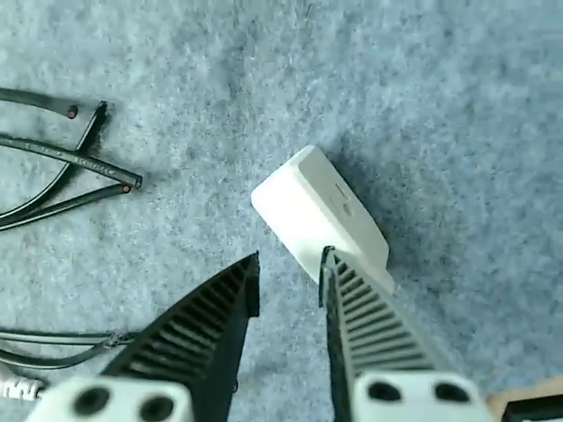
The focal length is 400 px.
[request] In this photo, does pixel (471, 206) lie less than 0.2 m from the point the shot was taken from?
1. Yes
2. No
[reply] 1
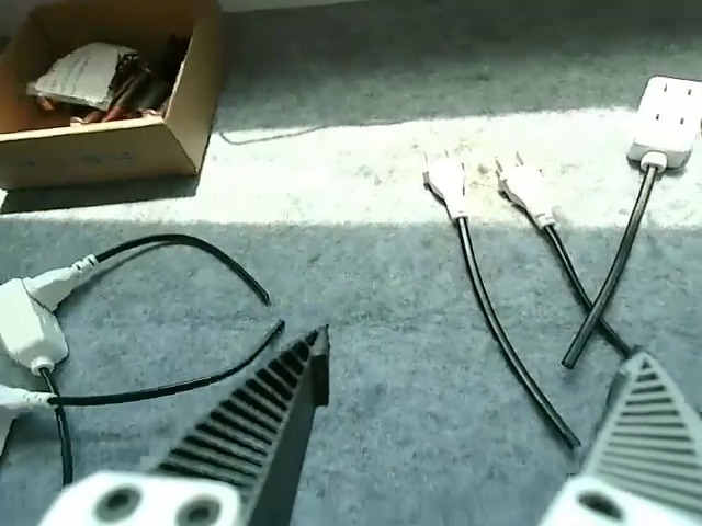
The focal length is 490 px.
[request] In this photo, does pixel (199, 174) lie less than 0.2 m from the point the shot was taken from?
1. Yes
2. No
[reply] 2
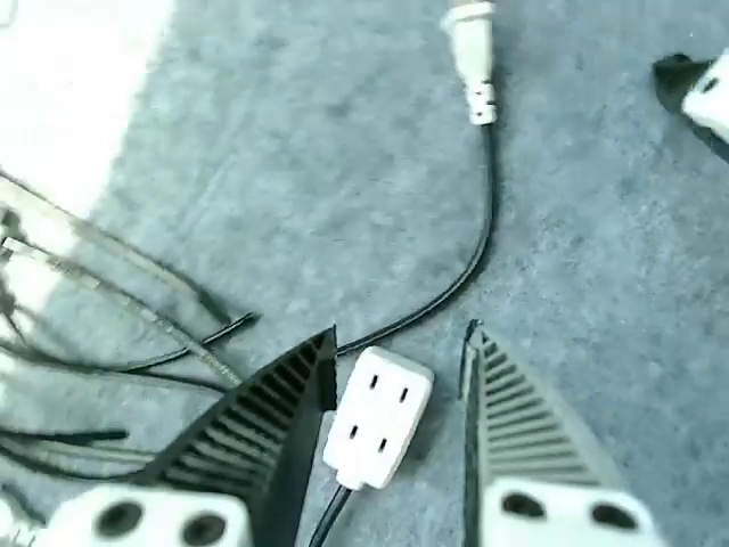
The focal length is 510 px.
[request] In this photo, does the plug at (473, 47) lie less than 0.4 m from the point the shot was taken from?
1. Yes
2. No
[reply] 1
